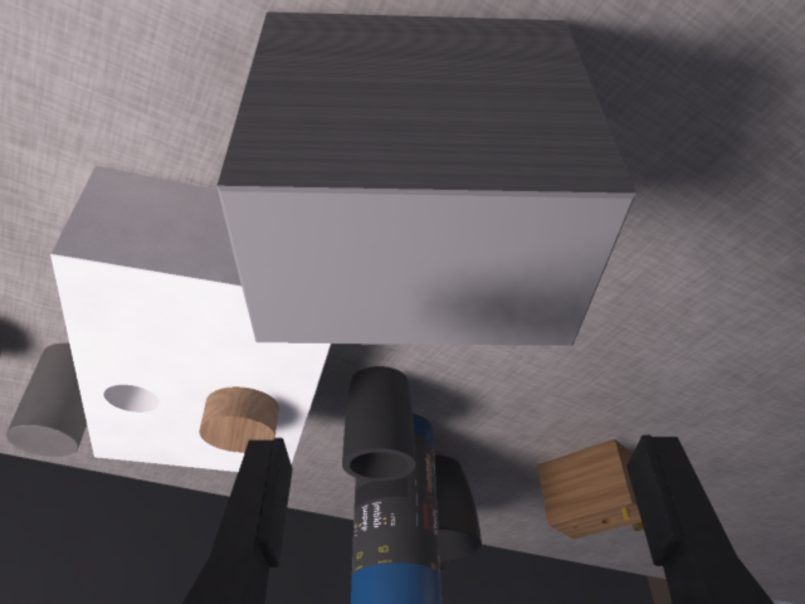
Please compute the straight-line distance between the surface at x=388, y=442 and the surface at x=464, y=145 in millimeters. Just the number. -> 208
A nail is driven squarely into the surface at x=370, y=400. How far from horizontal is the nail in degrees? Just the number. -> 3
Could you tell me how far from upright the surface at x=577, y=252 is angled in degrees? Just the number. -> 90
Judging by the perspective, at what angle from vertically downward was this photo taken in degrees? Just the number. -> 50
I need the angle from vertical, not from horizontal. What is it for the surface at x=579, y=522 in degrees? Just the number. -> 88
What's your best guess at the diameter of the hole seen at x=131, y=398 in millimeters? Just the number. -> 25
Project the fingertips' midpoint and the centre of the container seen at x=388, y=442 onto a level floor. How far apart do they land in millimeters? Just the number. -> 196
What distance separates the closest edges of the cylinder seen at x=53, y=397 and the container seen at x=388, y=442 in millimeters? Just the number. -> 140
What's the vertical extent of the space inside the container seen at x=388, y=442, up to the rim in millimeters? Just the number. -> 50
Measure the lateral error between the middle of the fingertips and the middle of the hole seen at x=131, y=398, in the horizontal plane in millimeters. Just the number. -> 189
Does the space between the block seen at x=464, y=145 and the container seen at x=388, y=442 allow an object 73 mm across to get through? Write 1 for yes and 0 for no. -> 1
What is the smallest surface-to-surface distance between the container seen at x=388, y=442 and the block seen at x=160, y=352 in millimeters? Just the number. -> 26
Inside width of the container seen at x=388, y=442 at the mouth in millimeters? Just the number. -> 33
